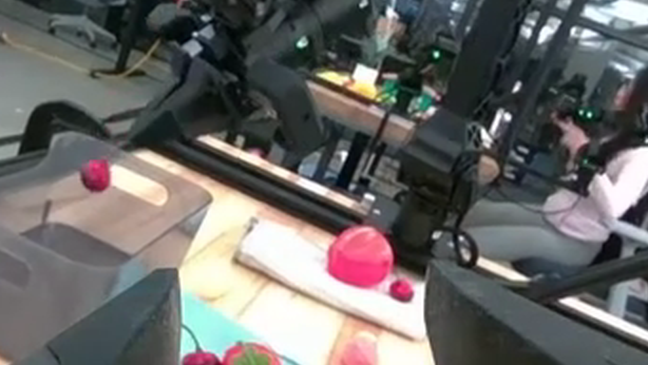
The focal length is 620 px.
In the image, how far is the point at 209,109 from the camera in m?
0.426

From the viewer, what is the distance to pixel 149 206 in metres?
0.500

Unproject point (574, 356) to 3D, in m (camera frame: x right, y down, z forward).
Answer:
(0.028, 0.020, 0.074)

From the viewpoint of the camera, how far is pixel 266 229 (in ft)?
2.120

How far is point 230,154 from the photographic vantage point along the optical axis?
0.844 m

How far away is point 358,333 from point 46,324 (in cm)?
25.8

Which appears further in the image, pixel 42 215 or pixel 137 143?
pixel 42 215

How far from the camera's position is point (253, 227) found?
2.116ft

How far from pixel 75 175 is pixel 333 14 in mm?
251

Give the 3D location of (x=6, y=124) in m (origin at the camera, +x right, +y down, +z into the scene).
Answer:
(-1.642, -0.300, 2.991)

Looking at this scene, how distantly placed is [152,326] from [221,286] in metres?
0.460

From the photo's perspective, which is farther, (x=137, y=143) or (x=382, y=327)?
(x=382, y=327)

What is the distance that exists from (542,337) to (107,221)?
47.9 centimetres

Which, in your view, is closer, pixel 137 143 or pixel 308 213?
pixel 137 143

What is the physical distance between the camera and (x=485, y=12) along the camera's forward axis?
68.3 cm

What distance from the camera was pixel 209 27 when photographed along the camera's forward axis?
1.411 ft

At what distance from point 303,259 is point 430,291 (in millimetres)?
509

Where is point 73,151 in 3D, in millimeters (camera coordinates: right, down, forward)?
(-210, -26, 491)

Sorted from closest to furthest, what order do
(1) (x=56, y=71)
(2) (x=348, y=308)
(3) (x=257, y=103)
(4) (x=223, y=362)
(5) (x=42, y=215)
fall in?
(4) (x=223, y=362)
(3) (x=257, y=103)
(5) (x=42, y=215)
(2) (x=348, y=308)
(1) (x=56, y=71)

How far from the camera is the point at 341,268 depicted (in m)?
0.603

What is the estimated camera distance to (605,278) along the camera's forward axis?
74.2 cm

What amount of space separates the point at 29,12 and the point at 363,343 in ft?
16.213

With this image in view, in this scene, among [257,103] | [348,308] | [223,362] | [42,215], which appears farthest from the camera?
[348,308]
